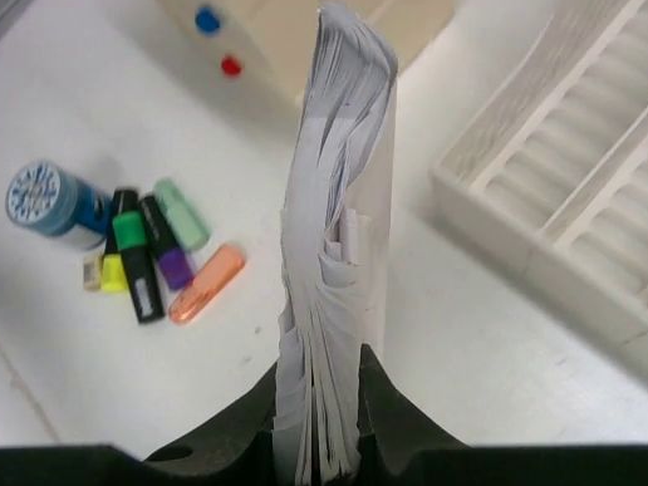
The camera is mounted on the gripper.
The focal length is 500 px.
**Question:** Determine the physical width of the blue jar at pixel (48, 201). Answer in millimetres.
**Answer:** approx. 59 millimetres

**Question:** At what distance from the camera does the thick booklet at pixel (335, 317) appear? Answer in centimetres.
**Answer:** approx. 10.8 centimetres

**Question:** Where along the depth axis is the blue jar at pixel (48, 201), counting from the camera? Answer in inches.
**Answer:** approx. 16.9 inches

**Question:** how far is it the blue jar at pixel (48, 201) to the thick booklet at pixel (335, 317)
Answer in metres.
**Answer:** approx. 0.423 metres

